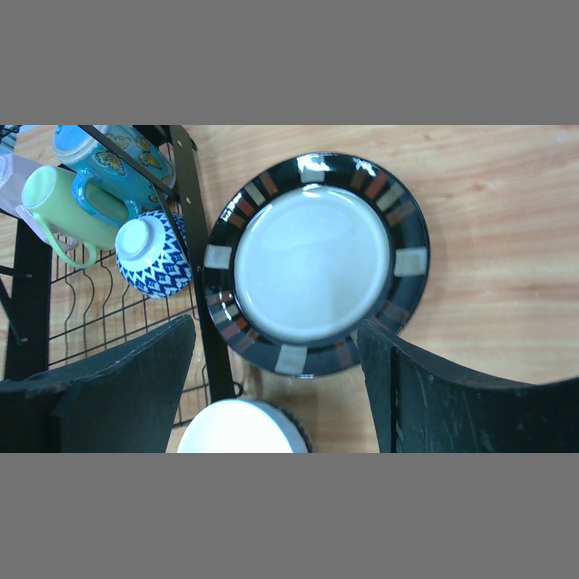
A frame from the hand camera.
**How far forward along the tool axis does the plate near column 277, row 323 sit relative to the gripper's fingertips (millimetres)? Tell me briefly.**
76 millimeters in the pointing direction.

